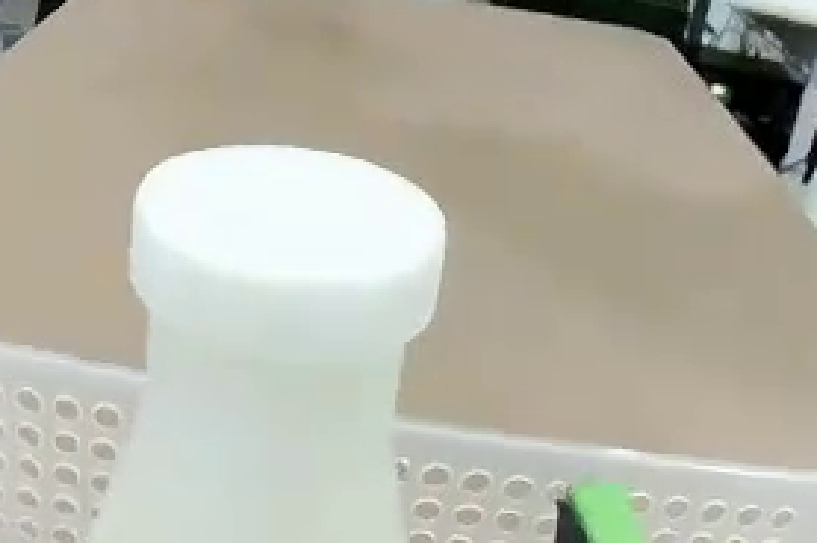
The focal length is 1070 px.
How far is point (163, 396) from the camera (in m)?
0.161
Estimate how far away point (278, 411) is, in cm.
15.1
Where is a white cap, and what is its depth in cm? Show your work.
Location: (278, 252)
Edge pixels: (133, 238), (442, 269)
Apparent size = √((442 - 133)² + (269 - 238)²) = 311 px
Real size ≈ 4.5 cm
Depth = focal length × real size / apparent size = 1070 × 4.5 / 311 = 15.5 cm
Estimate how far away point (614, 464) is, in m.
0.277
